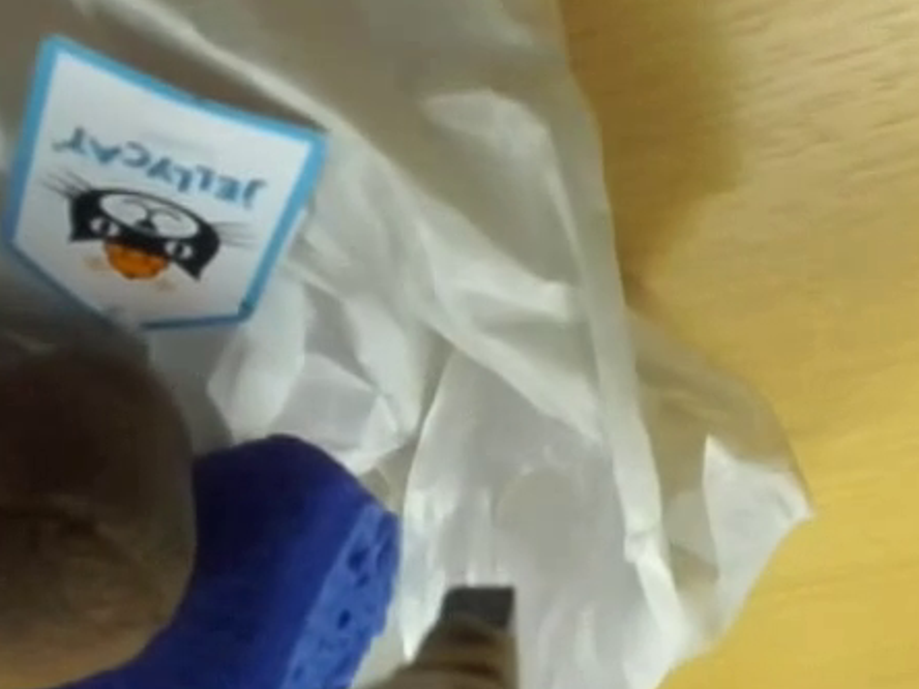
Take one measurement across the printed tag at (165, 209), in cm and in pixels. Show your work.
True size ≈ 3.4 cm
Endpoints: (15, 153), (284, 254)
Apparent size = √((284 - 15)² + (254 - 153)²) = 287 px
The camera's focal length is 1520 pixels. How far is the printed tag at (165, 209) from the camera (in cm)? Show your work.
Distance from the camera = focal length × true size / apparent size = 1520 × 3.4 / 287 = 18.0 cm
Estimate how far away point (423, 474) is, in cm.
26.1
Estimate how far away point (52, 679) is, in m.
0.19
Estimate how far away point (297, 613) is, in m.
0.20
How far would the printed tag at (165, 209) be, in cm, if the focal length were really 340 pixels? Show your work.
Distance from the camera = focal length × true size / apparent size = 340 × 3.4 / 287 = 4.0 cm
